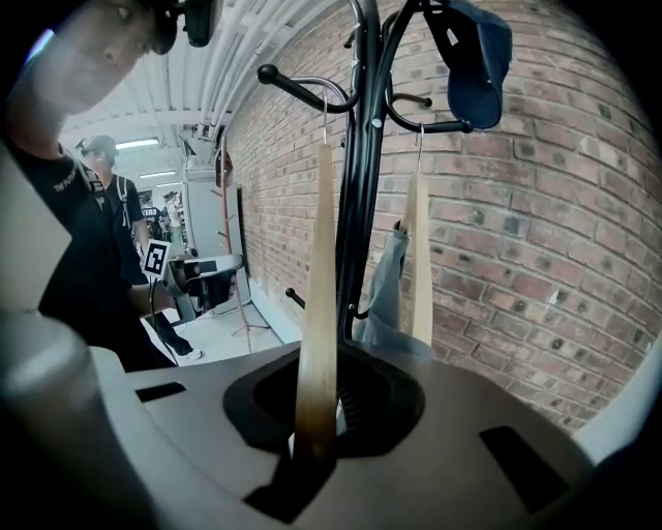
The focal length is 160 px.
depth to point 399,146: 36.2 cm
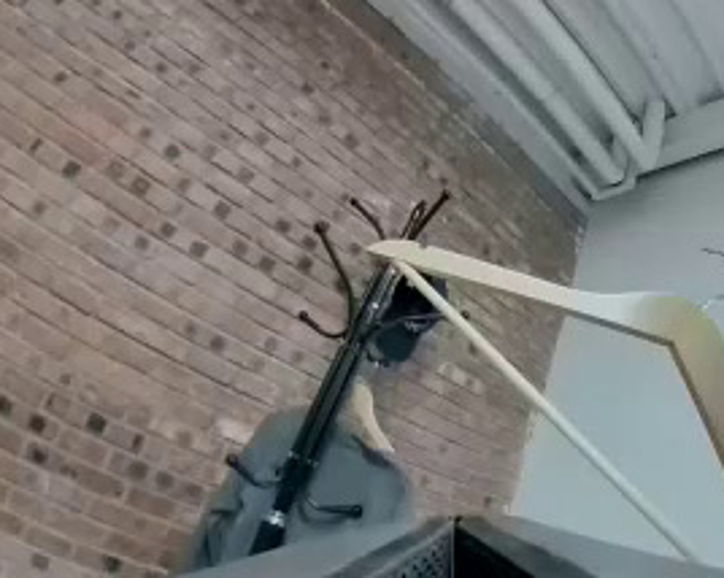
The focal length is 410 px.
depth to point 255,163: 110.9 cm
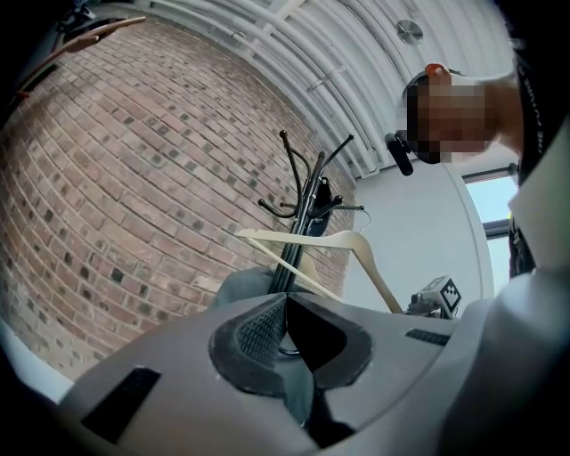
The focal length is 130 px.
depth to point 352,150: 117.9 cm
